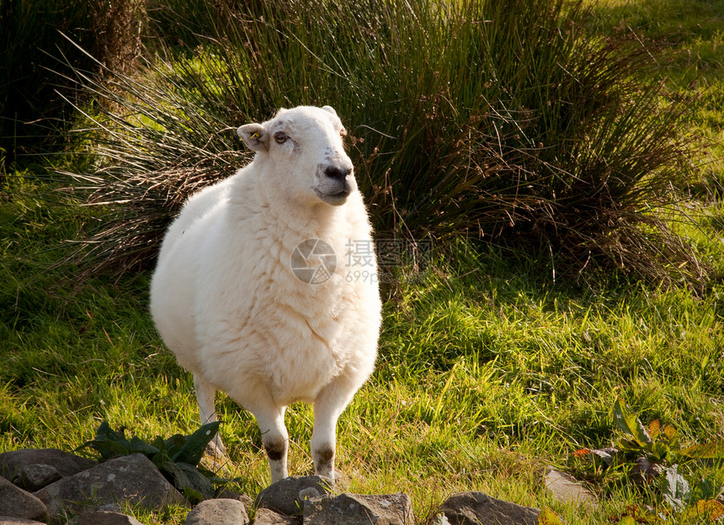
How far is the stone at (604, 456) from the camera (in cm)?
660.2
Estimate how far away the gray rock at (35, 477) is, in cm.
532.0
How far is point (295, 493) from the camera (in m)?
5.246
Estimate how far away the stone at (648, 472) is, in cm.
624.6
